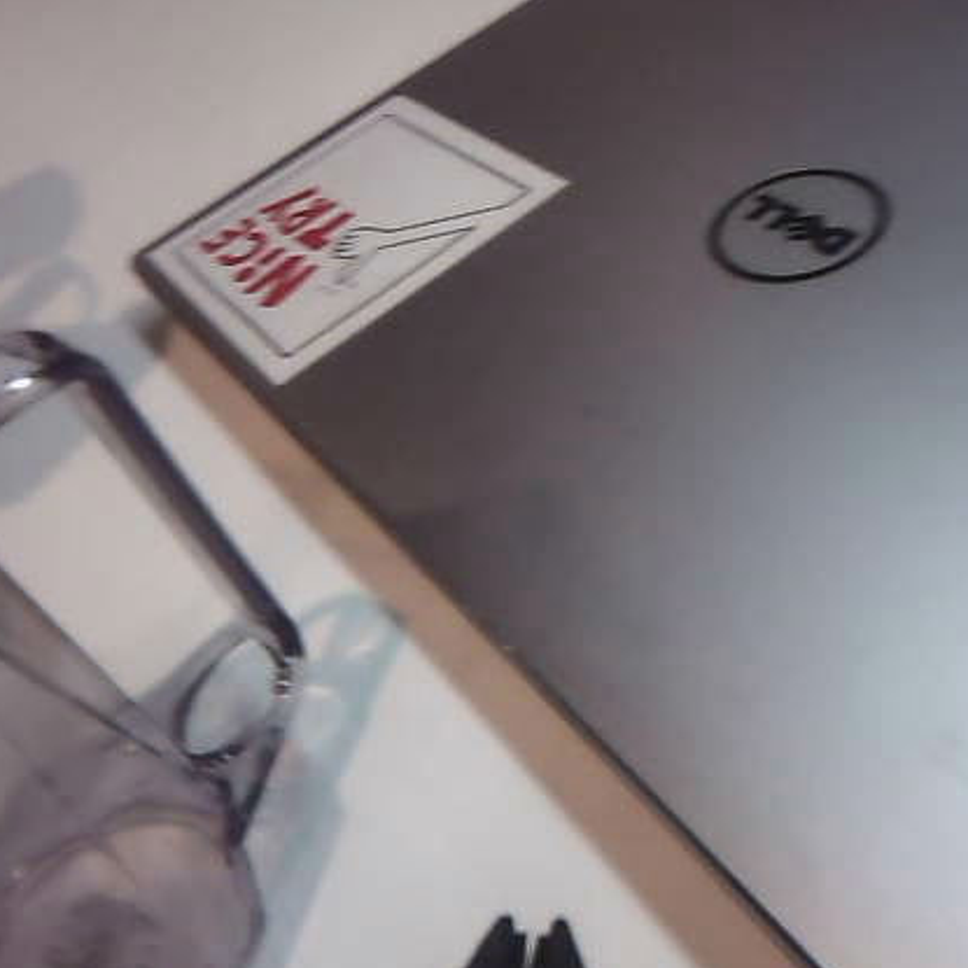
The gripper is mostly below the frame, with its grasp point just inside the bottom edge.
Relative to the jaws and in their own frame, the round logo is 42 mm right, 19 mm up and 179 mm forward.
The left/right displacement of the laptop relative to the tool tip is 49 mm right.
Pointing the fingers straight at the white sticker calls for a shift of 77 mm left and 3 mm up.
